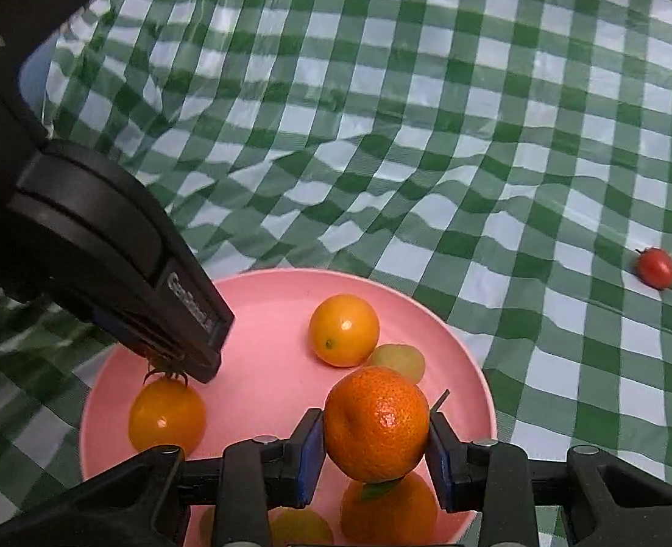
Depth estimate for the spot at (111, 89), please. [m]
0.382
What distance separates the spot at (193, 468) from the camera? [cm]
8.9
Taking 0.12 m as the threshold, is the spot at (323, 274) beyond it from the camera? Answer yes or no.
yes
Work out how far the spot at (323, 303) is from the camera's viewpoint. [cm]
24.9
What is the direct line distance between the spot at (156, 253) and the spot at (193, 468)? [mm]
48
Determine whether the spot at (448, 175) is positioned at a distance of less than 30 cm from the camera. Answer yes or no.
no
